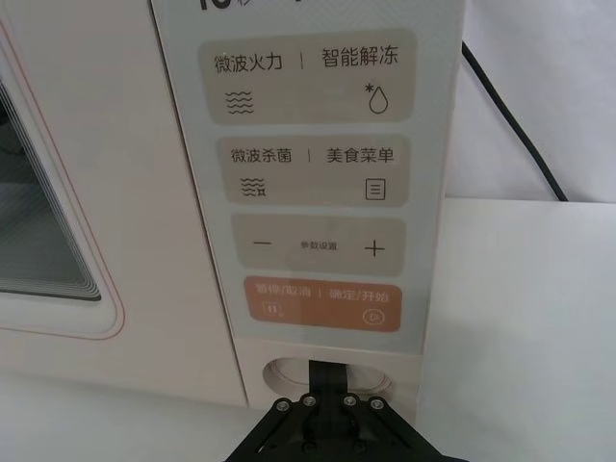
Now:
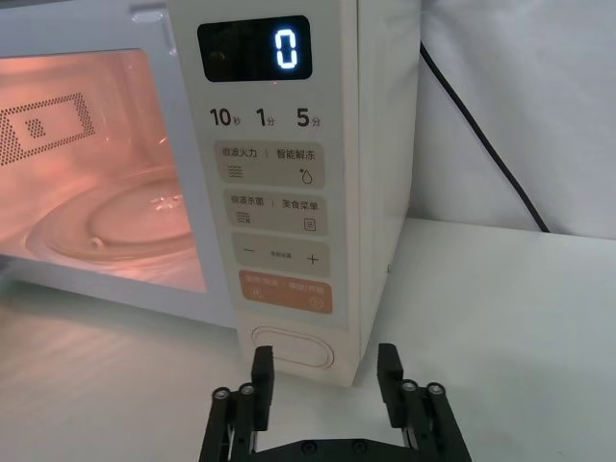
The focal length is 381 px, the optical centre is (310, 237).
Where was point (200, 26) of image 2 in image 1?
out of view
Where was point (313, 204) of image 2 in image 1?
[385, 152]
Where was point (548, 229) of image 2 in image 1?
[566, 197]
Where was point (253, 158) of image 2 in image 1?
[275, 72]
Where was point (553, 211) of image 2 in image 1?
[572, 176]
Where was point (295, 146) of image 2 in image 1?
[361, 40]
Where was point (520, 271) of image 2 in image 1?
[555, 247]
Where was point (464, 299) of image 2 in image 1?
[505, 286]
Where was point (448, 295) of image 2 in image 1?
[484, 282]
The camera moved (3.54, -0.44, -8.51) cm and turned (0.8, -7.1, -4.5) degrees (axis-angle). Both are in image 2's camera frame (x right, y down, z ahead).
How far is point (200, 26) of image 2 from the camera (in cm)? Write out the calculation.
Same point in image 1: out of view, so can't triangulate
Depth ≈ 16.5 cm
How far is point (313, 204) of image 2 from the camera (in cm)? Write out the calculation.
Same point in image 1: (385, 152)
Lens distortion: small
Corrected for the turn = (385, 152) rotated by (-0.8, 7.1, 4.5) degrees = (442, 163)
Shift in x = 442 - 313 = 129 px
Pixels from centre = 442 - 310 = 132 px
Depth = (focal length × move right - pixels from centre × move ahead) / shift = (381 × 3.54 - 132 × (-8.51)) / 129 = (1348.74 - (-1123.32)) / 129 = 2472.06 / 129 = 19.2 cm
